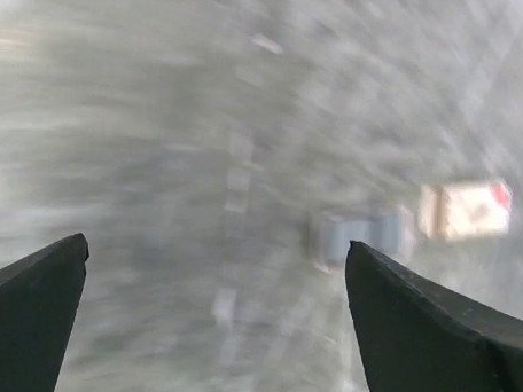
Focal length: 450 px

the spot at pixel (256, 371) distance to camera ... 25.8 cm
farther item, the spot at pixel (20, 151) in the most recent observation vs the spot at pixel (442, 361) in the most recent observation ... the spot at pixel (20, 151) in the most recent observation
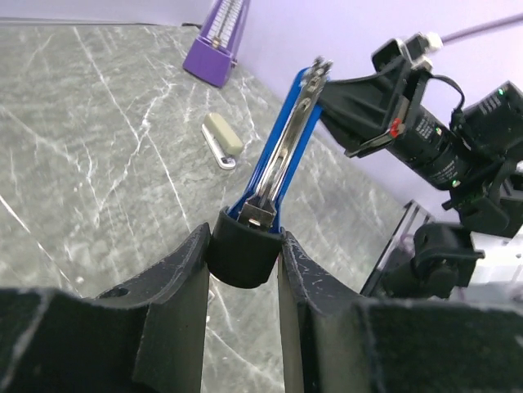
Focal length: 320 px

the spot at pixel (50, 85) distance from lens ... 48.6 cm
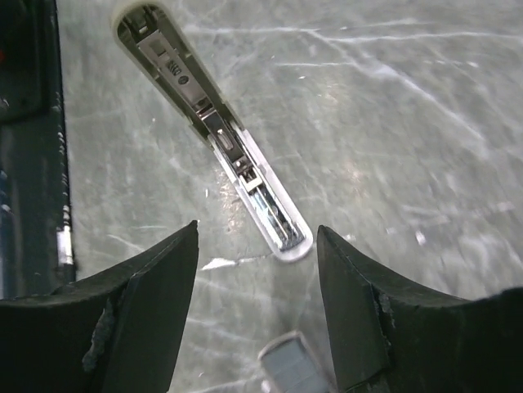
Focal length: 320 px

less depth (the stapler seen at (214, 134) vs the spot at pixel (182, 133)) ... the stapler seen at (214, 134)
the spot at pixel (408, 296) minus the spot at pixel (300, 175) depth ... -15.9 cm
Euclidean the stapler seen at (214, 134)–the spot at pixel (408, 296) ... 16.3 cm
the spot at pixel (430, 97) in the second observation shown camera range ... 63.5 cm
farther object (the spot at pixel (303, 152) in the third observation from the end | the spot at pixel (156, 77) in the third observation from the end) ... the spot at pixel (303, 152) in the third observation from the end
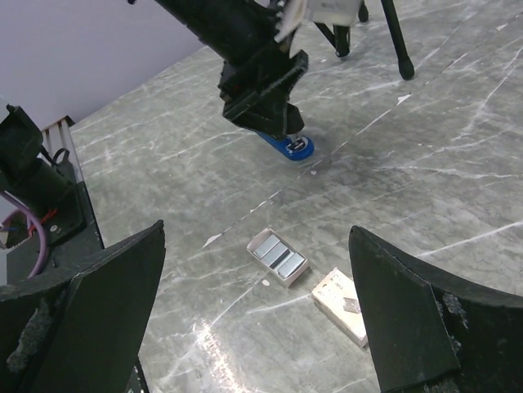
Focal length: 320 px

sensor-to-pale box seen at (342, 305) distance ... 25.2 cm
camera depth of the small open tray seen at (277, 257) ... 30.4 cm
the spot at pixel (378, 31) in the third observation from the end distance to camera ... 64.1 cm
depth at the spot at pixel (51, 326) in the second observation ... 3.3 cm
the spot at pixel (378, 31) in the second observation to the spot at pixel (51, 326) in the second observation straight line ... 74.9 cm
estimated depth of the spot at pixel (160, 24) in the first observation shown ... 20.4 cm
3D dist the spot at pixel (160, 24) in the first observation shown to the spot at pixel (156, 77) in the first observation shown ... 2.4 cm
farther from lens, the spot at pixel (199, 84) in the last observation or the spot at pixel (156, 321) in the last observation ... the spot at pixel (199, 84) in the last observation
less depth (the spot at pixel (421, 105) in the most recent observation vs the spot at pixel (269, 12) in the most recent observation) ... the spot at pixel (269, 12) in the most recent observation
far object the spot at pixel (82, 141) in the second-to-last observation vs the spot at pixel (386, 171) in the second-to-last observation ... the spot at pixel (82, 141) in the second-to-last observation
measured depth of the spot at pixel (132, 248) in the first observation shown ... 21.5 cm
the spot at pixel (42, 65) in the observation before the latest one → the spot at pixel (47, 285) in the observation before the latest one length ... 19.1 cm
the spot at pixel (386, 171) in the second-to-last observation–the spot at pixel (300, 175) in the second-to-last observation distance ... 5.9 cm
